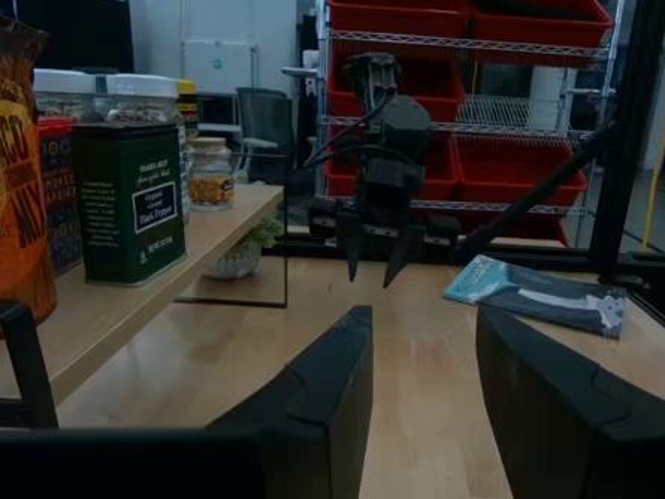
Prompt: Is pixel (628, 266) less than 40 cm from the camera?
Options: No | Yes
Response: No

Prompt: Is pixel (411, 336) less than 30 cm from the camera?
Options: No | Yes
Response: No

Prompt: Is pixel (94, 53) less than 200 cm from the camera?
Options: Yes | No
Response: No

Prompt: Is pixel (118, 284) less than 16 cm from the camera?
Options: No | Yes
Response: No

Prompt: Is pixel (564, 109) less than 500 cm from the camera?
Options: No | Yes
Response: Yes

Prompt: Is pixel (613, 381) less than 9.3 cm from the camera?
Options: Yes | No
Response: Yes

